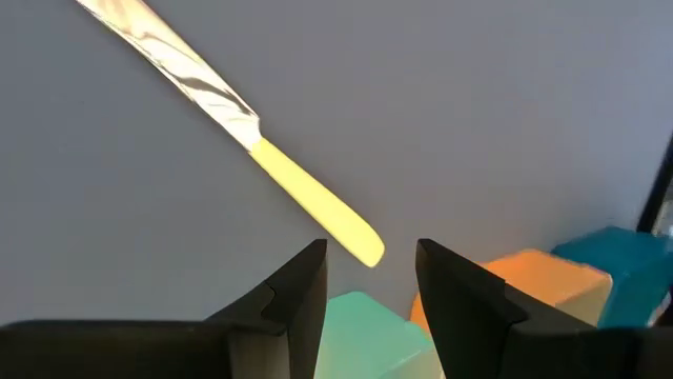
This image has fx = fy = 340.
Depth of the yellow handle from the viewer?

18.6 centimeters

Any idea how wide the yellow handle is?

1.6 centimeters

